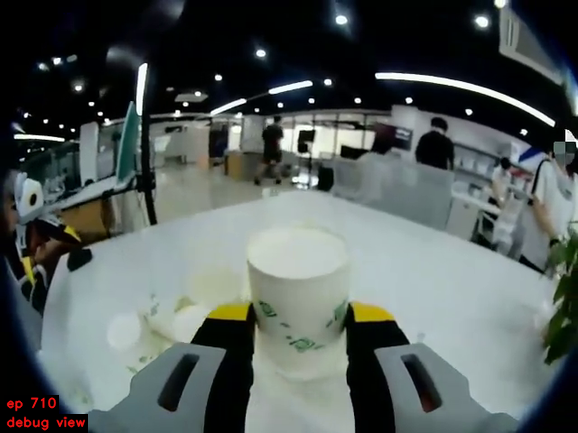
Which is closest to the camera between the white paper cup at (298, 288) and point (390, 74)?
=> the white paper cup at (298, 288)
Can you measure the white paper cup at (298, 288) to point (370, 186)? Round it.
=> 3 feet
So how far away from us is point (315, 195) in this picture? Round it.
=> 3 feet
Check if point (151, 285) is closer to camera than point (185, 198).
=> yep
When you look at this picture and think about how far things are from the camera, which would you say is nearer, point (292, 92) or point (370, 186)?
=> point (370, 186)
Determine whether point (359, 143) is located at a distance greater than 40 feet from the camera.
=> nope
